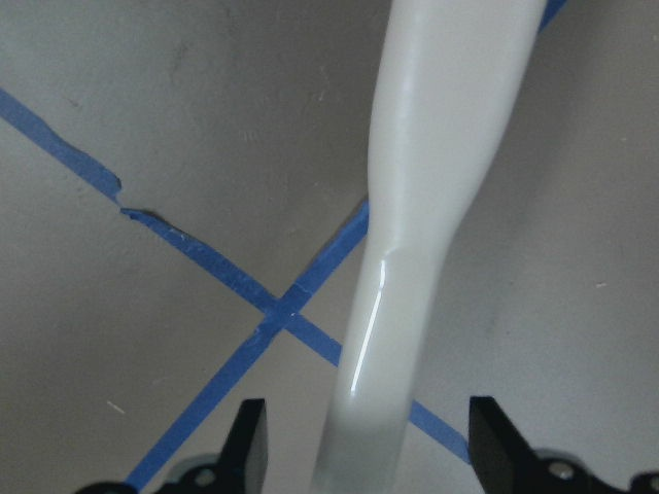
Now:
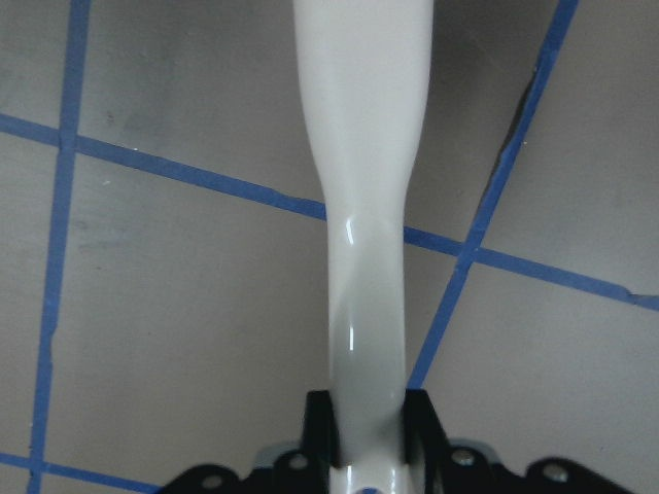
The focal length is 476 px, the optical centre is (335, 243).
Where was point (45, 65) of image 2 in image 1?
out of view
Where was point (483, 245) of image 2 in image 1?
[302, 311]
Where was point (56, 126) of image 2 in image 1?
out of view
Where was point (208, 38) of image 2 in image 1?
out of view
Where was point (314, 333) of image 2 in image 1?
[46, 338]
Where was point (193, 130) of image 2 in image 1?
out of view
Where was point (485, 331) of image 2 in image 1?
[271, 424]
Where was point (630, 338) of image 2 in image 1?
out of view
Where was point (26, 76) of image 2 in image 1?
out of view
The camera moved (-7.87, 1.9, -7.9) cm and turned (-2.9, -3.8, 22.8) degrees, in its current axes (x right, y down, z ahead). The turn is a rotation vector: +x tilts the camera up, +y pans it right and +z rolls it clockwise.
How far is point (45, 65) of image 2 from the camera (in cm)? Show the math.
Match in image 1: out of view, so can't triangulate
Estimated depth ≈ 24.7 cm
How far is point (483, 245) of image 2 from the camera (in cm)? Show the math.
Match in image 1: (302, 311)
Lens distortion: small
With the camera's turn undone = (302, 311) rotated by (2.9, 3.8, -22.8) degrees = (357, 288)
Disparity in x = 357 − 483 = -126 px
Pixels from centre = 357 − 335 = 22 px
Depth = (focal length × move right − pixels from centre × move ahead) ÷ disparity = (476 × (-7.87) − 22 × (-7.9)) ÷ (-126) = (-3746.12 − (-173.8)) ÷ (-126) = -3572.32 ÷ (-126) = 28.4 cm
